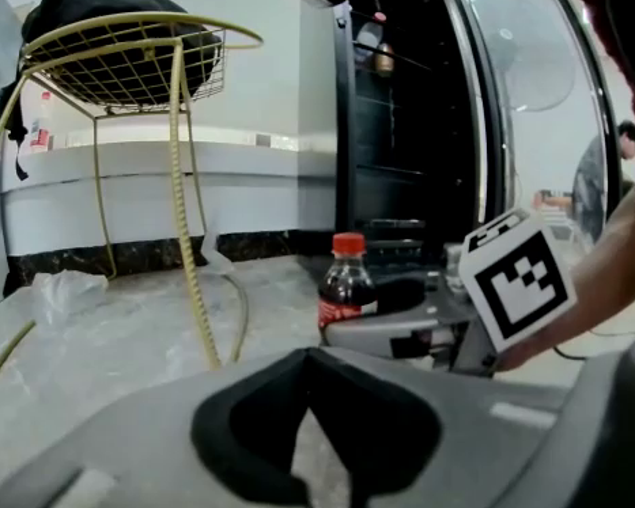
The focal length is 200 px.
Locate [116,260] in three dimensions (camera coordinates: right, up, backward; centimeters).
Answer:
(-57.4, -2.1, -43.5)

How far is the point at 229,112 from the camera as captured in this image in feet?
2.361

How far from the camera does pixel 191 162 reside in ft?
1.662

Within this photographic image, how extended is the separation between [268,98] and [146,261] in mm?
863

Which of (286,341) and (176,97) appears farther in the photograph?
(286,341)

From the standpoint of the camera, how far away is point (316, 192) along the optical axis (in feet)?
1.487

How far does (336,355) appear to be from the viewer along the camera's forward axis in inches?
3.79

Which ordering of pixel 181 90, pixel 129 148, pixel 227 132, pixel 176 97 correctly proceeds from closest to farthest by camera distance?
1. pixel 176 97
2. pixel 181 90
3. pixel 129 148
4. pixel 227 132

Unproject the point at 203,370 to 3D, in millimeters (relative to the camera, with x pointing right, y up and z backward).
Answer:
(-135, -141, -206)

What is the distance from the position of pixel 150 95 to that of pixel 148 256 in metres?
0.429

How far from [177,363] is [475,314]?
307 mm

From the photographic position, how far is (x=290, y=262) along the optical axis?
676 millimetres

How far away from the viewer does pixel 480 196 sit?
0.437 meters

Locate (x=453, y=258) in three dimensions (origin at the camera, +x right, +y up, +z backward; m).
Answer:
(0.118, -0.004, -0.162)

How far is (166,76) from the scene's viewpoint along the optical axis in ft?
0.769

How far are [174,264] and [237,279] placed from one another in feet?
0.758

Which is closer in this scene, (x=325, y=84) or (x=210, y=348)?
(x=210, y=348)

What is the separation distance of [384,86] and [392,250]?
1.915 ft

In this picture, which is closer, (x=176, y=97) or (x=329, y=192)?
(x=176, y=97)

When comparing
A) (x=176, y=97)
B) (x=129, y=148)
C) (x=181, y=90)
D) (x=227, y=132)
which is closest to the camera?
(x=176, y=97)

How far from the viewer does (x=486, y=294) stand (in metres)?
0.103

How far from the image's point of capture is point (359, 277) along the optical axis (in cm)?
18.8

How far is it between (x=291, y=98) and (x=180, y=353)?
1110 mm
